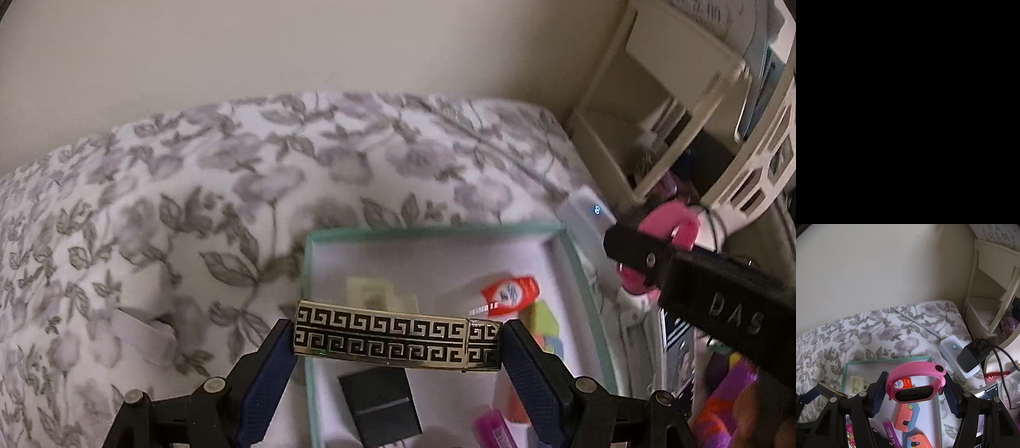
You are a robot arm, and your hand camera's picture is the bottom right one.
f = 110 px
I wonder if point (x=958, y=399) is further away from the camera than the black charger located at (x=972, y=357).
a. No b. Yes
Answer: a
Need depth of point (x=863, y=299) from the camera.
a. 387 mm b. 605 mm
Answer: a
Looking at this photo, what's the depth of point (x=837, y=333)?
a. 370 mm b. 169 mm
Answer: a
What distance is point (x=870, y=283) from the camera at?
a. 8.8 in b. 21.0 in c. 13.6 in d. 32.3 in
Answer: c
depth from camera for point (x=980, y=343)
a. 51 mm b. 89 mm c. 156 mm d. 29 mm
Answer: c
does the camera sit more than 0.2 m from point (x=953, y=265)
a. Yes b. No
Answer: a
